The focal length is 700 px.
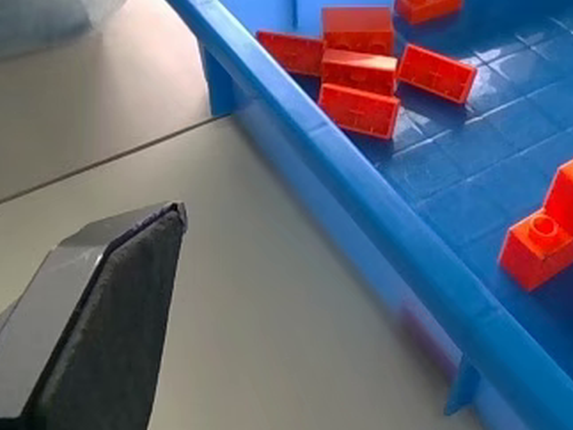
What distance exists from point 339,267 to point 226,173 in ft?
0.20

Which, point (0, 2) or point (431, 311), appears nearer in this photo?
point (431, 311)

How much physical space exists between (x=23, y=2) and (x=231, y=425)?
0.641 feet

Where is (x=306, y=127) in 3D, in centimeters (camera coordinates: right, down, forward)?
(0.5, -2.4, 19.3)

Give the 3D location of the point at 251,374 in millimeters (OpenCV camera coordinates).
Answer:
(-10, 48, 212)

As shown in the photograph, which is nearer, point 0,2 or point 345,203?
point 345,203

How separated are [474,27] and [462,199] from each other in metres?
0.11

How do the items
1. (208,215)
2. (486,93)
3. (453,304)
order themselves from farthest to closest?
(486,93)
(208,215)
(453,304)

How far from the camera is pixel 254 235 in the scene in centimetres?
24.6

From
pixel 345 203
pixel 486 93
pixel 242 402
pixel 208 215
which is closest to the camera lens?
pixel 345 203

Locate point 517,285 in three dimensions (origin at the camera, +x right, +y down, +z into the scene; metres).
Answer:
(0.076, 0.023, 0.227)

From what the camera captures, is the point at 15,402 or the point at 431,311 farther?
the point at 431,311

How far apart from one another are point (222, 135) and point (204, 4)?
0.191 ft

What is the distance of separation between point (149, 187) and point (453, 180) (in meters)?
0.11

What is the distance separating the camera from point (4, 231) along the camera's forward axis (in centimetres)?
25.6

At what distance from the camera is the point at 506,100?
0.28 metres

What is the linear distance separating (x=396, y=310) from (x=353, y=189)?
5.7 centimetres

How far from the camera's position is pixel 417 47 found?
0.925 ft

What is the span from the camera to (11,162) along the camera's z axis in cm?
27.7

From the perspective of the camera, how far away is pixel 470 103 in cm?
28.3

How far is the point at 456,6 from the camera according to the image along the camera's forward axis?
1.049ft

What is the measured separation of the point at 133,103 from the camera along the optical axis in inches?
11.53

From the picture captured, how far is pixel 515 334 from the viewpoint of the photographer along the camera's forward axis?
14.9 cm
